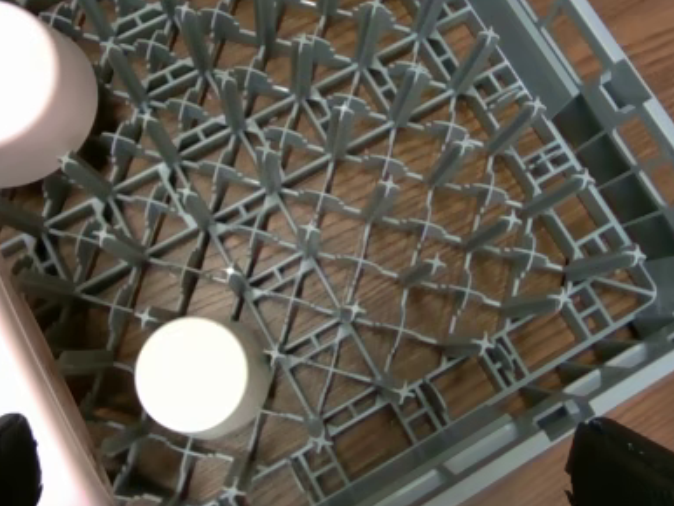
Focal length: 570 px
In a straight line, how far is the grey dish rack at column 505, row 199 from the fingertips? Approximately 346 millimetres.
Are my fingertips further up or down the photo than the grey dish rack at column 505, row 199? Down.
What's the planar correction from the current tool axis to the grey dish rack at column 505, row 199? 141 millimetres right / 68 millimetres down.
